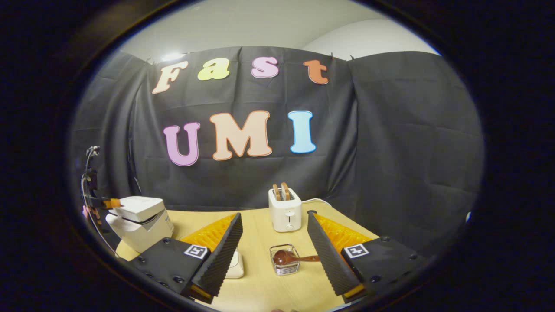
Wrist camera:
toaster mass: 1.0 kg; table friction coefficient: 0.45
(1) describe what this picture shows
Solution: a fisheye view of a two-fingered gripper over a light wooden table with a white toaster and a small container, in front of a black curtain with colourful letters on it.
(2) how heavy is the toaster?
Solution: 1.0 kg
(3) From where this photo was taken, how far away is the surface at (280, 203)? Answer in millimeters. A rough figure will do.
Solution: That's 510 mm.
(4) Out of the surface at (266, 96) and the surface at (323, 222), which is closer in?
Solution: The surface at (323, 222), I think.
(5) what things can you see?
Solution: there's a white toaster with bread in it, a small container with a brown spoon, a white box-like object on the left, a table, a black curtain, colourful letters and two gripper fingers.
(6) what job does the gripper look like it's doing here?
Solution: it seems to be reaching for the brown spoon resting in the small container on the table.
